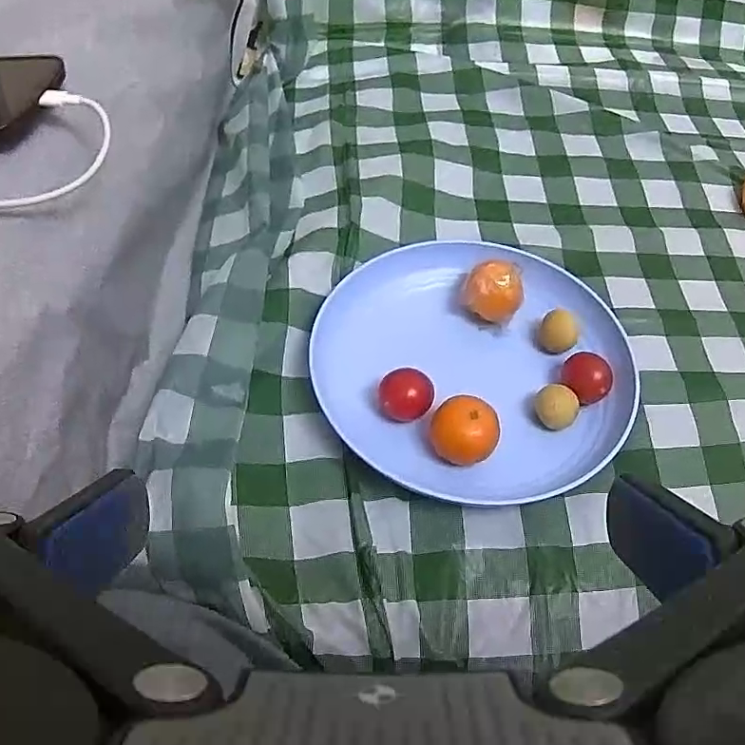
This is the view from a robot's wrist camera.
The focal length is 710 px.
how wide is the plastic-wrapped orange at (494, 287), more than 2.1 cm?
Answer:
yes
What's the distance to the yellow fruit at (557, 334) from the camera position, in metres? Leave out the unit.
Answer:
0.440
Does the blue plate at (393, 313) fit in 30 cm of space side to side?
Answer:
yes
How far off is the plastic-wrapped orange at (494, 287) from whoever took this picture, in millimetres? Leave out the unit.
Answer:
445
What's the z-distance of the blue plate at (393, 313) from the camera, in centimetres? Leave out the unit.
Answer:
45.7
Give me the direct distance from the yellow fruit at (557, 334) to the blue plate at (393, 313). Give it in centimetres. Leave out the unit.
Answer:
10.6
